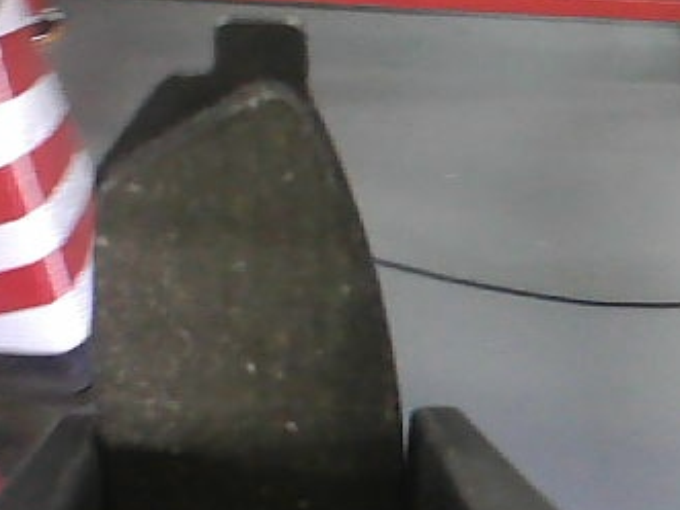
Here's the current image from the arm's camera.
Quick check: how far is the point at (356, 321) from the point at (358, 103)?
A: 0.7 metres B: 1.5 metres
B
Quick check: how far is the point at (465, 295) from the point at (477, 192)?
A: 0.2 metres B: 0.3 metres
A
Quick check: how far is the point at (529, 9) from the point at (124, 38)?
A: 1.2 metres B: 0.4 metres C: 0.6 metres D: 2.1 metres
C
Can you tell how far the point at (529, 25) is from the camera?
A: 3.4 metres B: 1.7 metres C: 0.8 metres
B
Estimate the camera's range to the point at (477, 192).
A: 2.3 metres B: 1.5 metres
B
